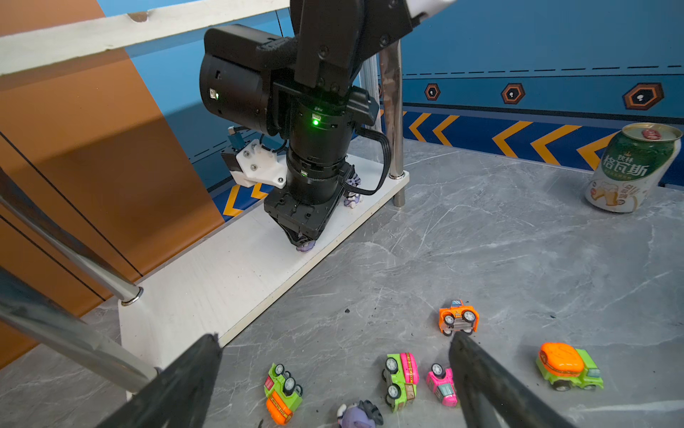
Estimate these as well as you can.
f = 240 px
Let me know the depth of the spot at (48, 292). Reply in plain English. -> The depth is 0.442 m.
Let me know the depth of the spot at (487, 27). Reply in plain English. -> The depth is 0.527 m.
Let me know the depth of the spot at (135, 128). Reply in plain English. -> The depth is 0.455 m.
